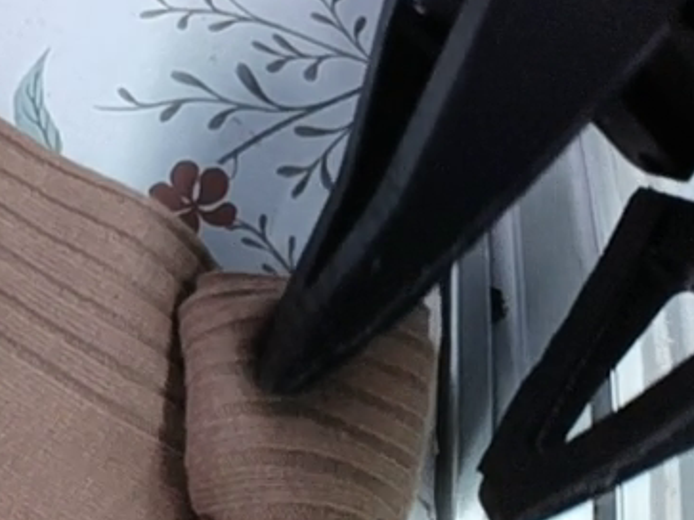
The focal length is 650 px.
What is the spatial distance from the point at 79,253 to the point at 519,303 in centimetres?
10.0

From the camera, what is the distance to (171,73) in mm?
140

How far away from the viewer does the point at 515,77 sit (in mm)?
65

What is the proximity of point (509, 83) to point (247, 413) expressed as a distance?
57mm

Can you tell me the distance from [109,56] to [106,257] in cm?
5.4

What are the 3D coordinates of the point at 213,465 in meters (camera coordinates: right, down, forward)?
(-0.019, 0.029, 0.088)

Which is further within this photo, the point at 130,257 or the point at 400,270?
the point at 130,257

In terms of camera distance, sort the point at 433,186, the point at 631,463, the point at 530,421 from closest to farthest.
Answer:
the point at 433,186
the point at 631,463
the point at 530,421

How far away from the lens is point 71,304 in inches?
4.11

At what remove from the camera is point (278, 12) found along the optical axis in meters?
0.160

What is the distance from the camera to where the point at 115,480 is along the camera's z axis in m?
0.096

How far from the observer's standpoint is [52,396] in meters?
0.097

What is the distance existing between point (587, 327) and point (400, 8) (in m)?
0.069

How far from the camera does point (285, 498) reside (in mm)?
83

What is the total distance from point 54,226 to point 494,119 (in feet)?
0.261

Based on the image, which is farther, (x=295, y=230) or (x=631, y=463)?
(x=295, y=230)

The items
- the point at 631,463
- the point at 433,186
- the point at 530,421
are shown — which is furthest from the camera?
the point at 530,421

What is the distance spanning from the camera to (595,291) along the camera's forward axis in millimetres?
126

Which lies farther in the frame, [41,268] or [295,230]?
[295,230]

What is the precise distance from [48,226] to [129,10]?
0.064m

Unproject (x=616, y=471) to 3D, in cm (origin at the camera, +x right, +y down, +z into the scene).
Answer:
(4.4, 3.4, 9.6)

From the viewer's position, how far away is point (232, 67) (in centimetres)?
14.7

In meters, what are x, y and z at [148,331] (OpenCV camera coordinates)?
(-0.034, 0.012, 0.108)
